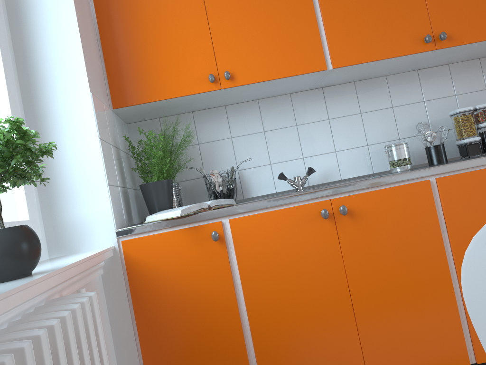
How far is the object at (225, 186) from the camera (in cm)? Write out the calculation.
Edges: (224, 175), (225, 198)
Real span ≈ 12.4 cm
Apparent span = √((225 - 224)² + (198 - 175)²) = 23 px
Focal length ≈ 420 px
Depth = focal length × real span / apparent span = 420 × 12.4 / 23 = 226.4 cm
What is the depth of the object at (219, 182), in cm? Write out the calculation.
Edges: (217, 170), (221, 197)
Real span ≈ 14.7 cm
Apparent span = √((221 - 217)² + (197 - 170)²) = 27 px
Depth = focal length × real span / apparent span = 420 × 14.7 / 27 = 228.7 cm
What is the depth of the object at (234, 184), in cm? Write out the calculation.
Edges: (235, 172), (231, 198)
Real span ≈ 13.8 cm
Apparent span = √((235 - 231)² + (198 - 172)²) = 26 px
Depth = focal length × real span / apparent span = 420 × 13.8 / 26 = 222.9 cm
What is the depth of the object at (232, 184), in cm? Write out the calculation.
Edges: (231, 170), (232, 198)
Real span ≈ 15.2 cm
Apparent span = √((232 - 231)² + (198 - 170)²) = 28 px
Depth = focal length × real span / apparent span = 420 × 15.2 / 28 = 228.0 cm
